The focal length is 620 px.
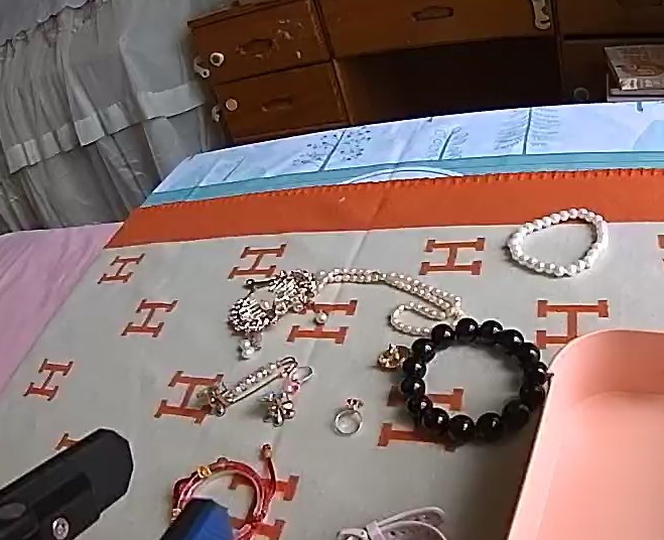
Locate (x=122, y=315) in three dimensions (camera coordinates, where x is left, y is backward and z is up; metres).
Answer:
(0.194, -0.544, -0.038)

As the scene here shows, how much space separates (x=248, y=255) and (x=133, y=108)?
1123mm

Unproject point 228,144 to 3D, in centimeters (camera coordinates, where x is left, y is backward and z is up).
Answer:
(29.7, -169.3, 35.0)

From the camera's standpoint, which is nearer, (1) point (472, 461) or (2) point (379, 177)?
(1) point (472, 461)

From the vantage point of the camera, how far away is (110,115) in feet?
5.043

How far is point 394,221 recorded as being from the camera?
0.516 m

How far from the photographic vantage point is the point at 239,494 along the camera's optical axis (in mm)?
342

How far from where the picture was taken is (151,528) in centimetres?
34.3

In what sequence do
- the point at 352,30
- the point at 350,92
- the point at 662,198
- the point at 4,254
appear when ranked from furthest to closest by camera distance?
the point at 350,92 → the point at 352,30 → the point at 4,254 → the point at 662,198

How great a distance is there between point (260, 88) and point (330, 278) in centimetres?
109.1

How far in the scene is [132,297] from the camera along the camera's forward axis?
0.564m

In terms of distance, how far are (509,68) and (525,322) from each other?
1.065 metres

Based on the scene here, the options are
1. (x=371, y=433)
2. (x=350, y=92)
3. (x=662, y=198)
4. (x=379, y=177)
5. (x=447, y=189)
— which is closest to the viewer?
(x=371, y=433)

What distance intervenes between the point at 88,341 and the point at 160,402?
146 mm

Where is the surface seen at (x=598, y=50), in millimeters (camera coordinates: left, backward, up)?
(-510, -1099, 454)

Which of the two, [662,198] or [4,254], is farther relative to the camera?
[4,254]

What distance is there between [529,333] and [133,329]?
1.093 ft

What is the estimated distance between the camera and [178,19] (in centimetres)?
149.6

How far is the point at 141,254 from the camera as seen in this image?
0.626 metres

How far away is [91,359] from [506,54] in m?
1.098

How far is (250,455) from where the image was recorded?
14.33 inches

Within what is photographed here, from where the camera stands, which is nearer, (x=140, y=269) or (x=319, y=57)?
(x=140, y=269)

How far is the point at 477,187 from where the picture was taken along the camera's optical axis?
0.519 m
